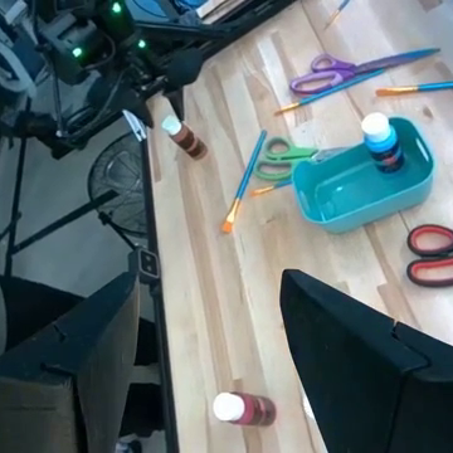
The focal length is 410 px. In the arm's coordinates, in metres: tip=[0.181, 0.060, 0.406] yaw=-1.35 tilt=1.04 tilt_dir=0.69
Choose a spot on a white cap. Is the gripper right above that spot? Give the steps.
White cap: pixel (229, 404)
Spot straight below the gripper: (451, 408)
Offset right in the image ≈ -0.188 m
Offset up in the image ≈ 0.007 m
Image right, in the arm's axes = (cos(yaw), sin(yaw)) = (cos(-1.35), sin(-1.35)) = (0.219, -0.976)
Image up, in the arm's axes = (-sin(yaw), cos(yaw)) = (0.976, 0.219)
Move = offset right * image right + offset up * image up = -0.188 * (0.219, -0.976) + 0.007 * (0.976, 0.219) = (-0.034, 0.185) m
Goal = tip + move = (0.181, 0.060) + (-0.034, 0.185) = (0.147, 0.245) m
Distance to move = sqrt((-0.034)^2 + 0.185^2) = 0.188 m
Lined up (within 0.02 m)? 0.188 >= 0.02, so no
